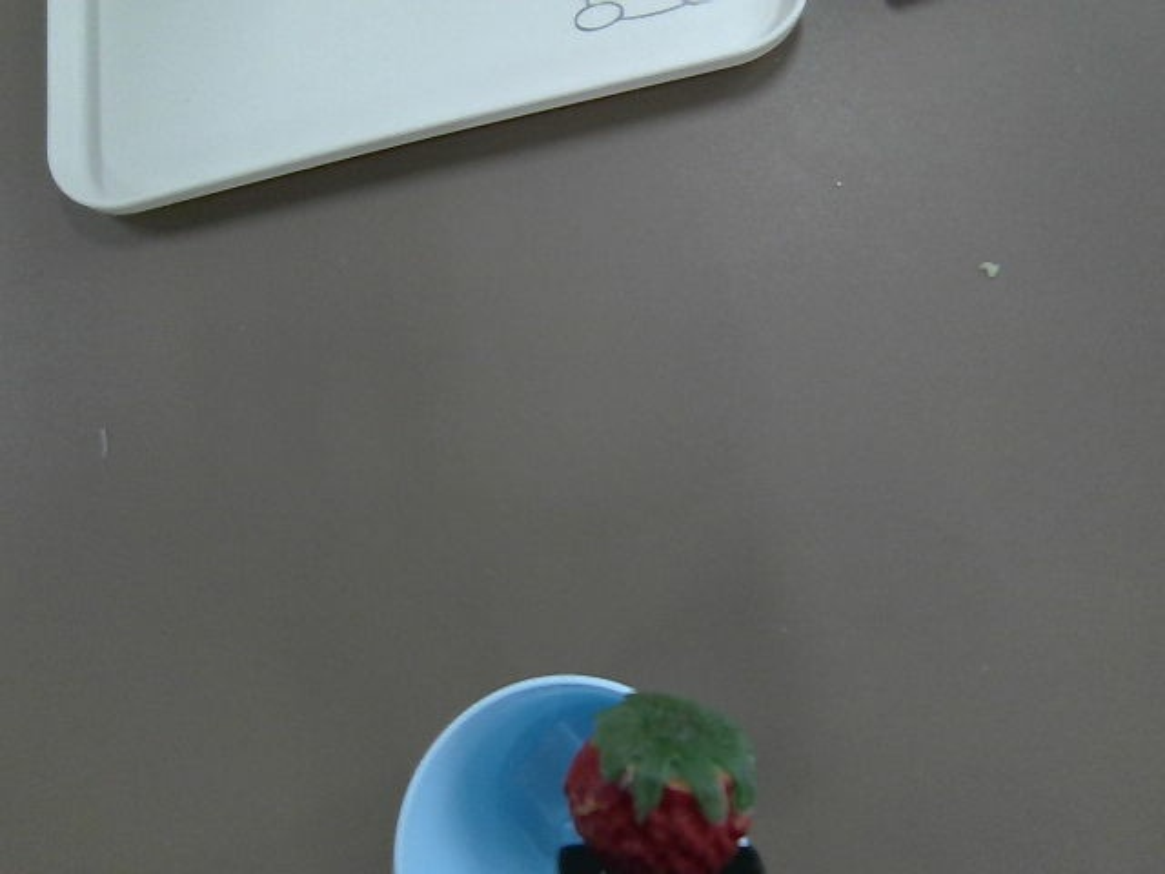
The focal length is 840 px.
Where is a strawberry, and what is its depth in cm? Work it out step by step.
Pixel: (661, 787)
Opposite edges: (565, 783), (754, 783)
Span in pixels = 754 - 565 = 189 px
Actual span ~ 3.1 cm
Distance = focal length * actual span / span in pixels = 840 * 3.1 / 189 = 13.8 cm
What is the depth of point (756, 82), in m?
0.314
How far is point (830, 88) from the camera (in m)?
0.309
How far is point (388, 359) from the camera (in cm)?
30.6
